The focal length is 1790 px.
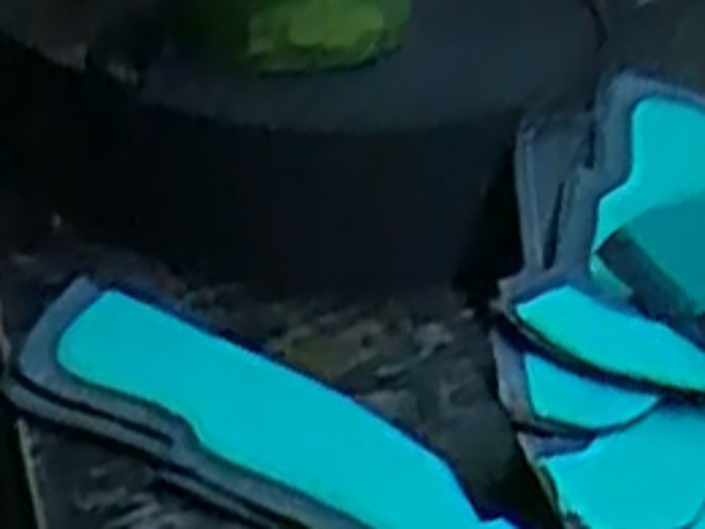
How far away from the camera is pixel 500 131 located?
2.081 feet

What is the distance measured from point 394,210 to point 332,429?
114 mm

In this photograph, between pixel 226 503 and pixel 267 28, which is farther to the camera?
pixel 267 28

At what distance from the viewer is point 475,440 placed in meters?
0.577

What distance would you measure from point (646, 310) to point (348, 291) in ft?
0.381

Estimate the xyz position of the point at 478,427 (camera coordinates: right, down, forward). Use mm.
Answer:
(41, 53, 580)

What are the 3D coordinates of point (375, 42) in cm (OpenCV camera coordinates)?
(0.8, -8.1, 65.4)

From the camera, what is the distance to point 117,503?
1.797 feet

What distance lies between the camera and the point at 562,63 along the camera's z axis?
0.655 meters

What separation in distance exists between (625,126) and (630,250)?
0.335 ft

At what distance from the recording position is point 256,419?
56.8 cm

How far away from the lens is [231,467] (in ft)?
1.782

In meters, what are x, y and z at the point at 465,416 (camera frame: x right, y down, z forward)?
(0.037, 0.050, 0.584)

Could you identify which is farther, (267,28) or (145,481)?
(267,28)

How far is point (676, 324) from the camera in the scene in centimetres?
57.5

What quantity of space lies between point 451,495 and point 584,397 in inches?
2.02

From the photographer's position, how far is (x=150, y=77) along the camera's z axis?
0.629 metres

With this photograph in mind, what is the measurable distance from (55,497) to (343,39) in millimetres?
198

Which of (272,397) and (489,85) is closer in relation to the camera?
(272,397)

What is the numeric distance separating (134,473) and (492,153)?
17.4 cm

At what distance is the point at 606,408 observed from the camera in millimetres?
546
